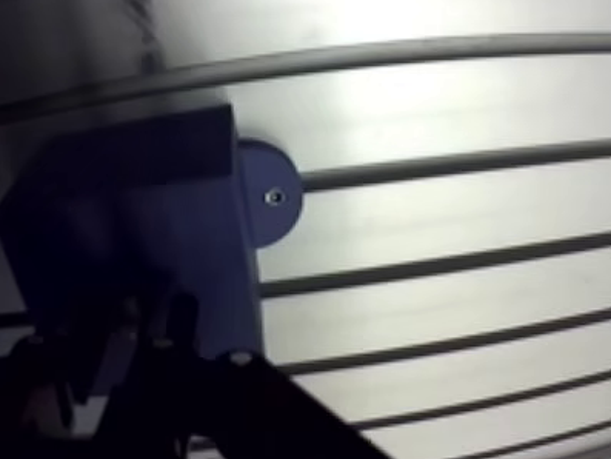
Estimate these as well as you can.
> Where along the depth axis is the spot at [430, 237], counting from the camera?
about 26.1 centimeters
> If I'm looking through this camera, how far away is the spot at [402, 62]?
about 22.3 centimeters
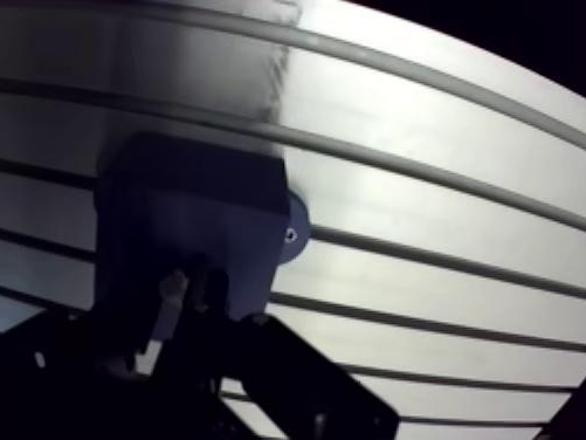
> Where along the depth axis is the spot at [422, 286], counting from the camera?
about 27.1 centimeters
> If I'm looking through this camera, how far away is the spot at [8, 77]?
about 20.1 centimeters
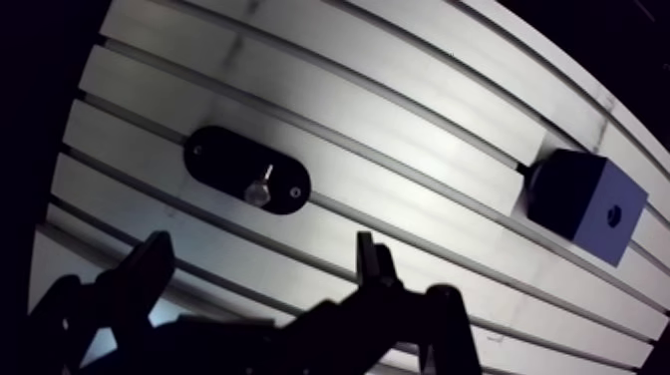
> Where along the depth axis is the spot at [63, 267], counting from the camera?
about 28.4 centimeters
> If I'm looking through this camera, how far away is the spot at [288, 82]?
about 28.4 centimeters
